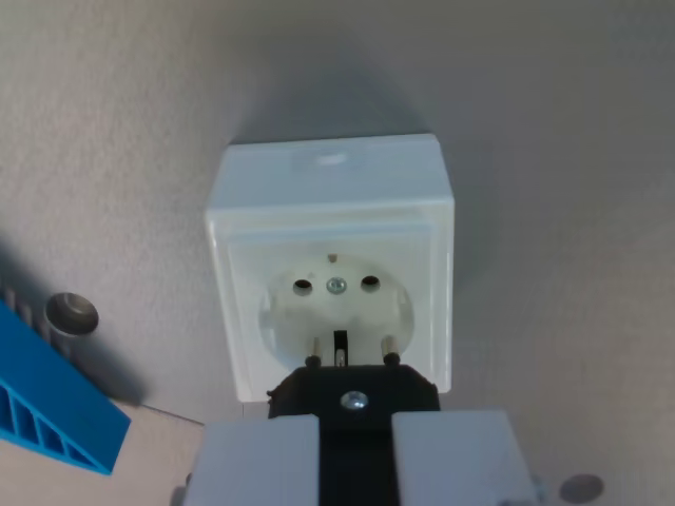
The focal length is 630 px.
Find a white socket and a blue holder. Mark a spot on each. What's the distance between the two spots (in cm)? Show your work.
White socket: at (327, 215), depth ~ 15.5 cm
Blue holder: at (55, 413), depth ~ 21.4 cm
Difference in the image plane ~ 11.1 cm
Depth difference = 21.4 - 15.5 = 5.9 cm
Distance = sqrt(difference in the image plane**2 + depth difference**2) = sqrt(11.1**2 + 5.9**2) = 12.6 cm
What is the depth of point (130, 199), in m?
0.204
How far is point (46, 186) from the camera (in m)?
0.203
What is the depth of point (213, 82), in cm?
18.5
